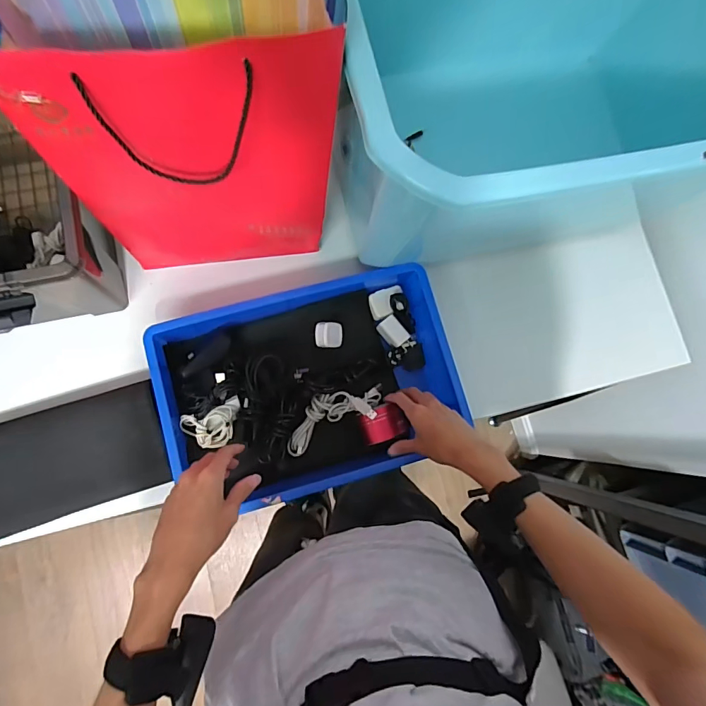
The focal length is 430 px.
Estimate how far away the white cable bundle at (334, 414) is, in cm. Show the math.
Edge pixels: (287, 446), (382, 395)
Actual size ~ 16.4 cm
Size in the image = sqrt((382 - 287)**2 + (446 - 395)**2) = 108 px
Distance = focal length * actual size / size in the image = 430 * 16.4 / 108 = 65.3 cm
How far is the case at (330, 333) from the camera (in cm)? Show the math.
Edge pixels: (314, 335), (343, 335)
Actual size ~ 4.6 cm
Size in the image = 343 - 314 = 29 px
Distance = focal length * actual size / size in the image = 430 * 4.6 / 29 = 68.2 cm
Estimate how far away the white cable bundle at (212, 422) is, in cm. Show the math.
Edge pixels: (180, 427), (240, 404)
Actual size ~ 9.4 cm
Size in the image = sqrt((240 - 180)**2 + (427 - 404)**2) = 64 px
Distance = focal length * actual size / size in the image = 430 * 9.4 / 64 = 63.2 cm
